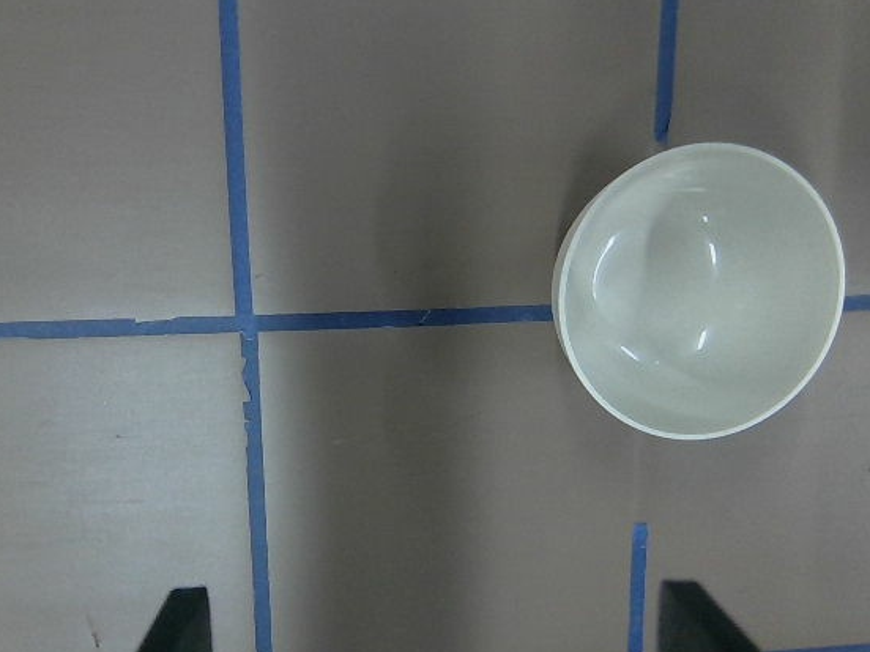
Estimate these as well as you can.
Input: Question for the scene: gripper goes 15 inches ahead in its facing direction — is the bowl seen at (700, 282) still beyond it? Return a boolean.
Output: false
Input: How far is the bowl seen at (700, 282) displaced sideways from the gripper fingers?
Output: 7.1 inches to the right
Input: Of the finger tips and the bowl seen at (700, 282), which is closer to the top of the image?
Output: the bowl seen at (700, 282)
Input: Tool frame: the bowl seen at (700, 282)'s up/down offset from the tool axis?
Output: 2.3 inches up
